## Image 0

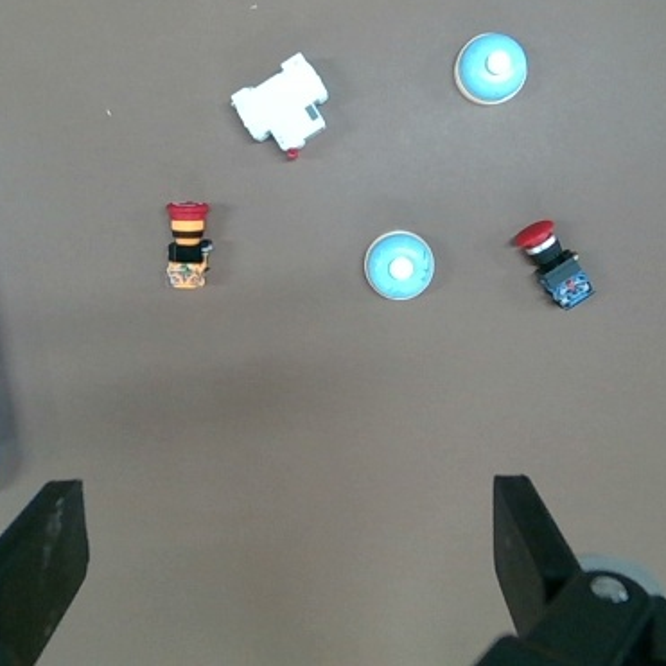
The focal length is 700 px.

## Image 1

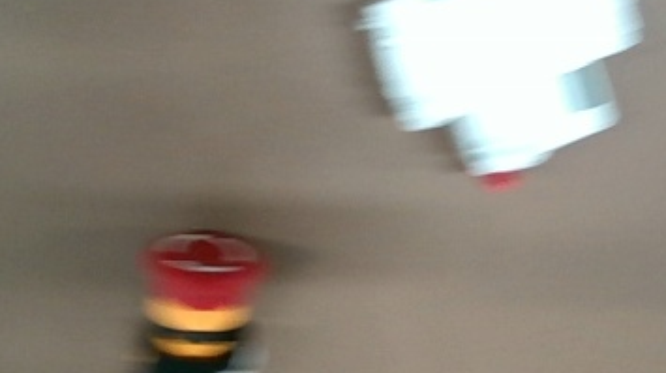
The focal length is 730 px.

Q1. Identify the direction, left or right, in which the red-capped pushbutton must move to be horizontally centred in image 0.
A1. left

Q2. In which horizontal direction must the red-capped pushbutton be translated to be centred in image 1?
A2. right

